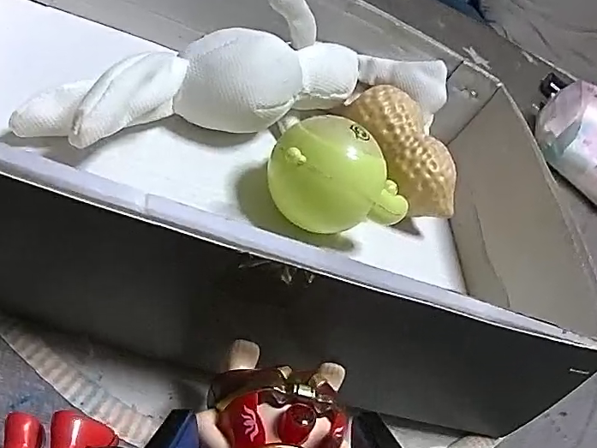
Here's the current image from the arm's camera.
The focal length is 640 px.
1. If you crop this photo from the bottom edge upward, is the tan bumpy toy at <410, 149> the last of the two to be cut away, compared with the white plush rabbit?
No.
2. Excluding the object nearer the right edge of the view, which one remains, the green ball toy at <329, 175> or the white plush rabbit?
The white plush rabbit.
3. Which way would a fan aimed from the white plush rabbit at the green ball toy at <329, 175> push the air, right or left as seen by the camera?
Right.
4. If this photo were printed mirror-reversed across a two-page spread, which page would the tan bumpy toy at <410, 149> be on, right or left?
Left.
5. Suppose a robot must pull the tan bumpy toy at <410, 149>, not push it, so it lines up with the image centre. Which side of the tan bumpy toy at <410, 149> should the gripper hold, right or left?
Left.
